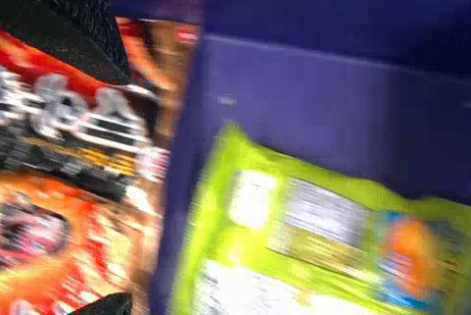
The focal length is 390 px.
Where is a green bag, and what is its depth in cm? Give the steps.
Pixel: (308, 262)
Opposite edges: (189, 229), (469, 312)
Size in pixels = √((469 − 189)² + (312 − 229)²) = 292 px
True size ≈ 22.9 cm
Depth = focal length × true size / size in pixels = 390 × 22.9 / 292 = 30.6 cm
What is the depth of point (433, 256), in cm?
29.7
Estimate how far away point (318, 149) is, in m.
0.348
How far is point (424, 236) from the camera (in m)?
0.298
